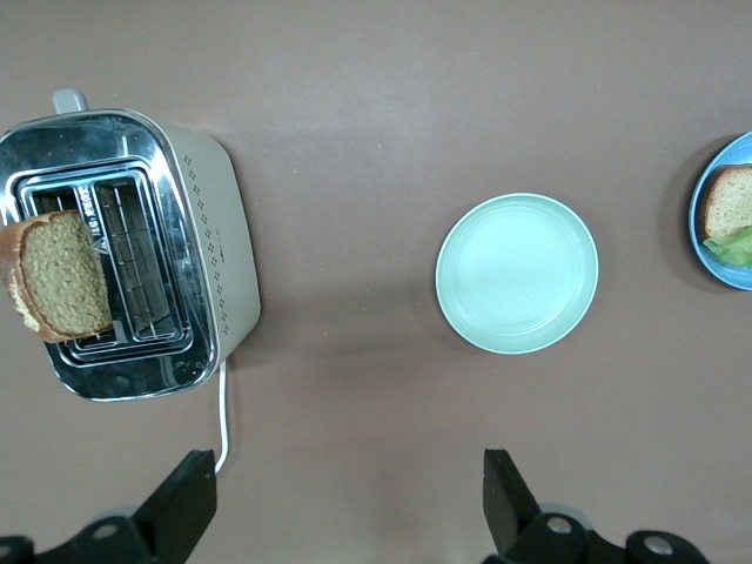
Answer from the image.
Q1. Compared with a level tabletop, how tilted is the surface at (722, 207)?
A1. 1°

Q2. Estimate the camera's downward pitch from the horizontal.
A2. 79°

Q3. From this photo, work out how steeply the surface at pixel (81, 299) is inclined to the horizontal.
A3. 77°

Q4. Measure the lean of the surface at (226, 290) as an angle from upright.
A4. 1°

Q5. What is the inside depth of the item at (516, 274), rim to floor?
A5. 0.6 inches

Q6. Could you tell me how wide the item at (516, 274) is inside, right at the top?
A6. 7.4 inches

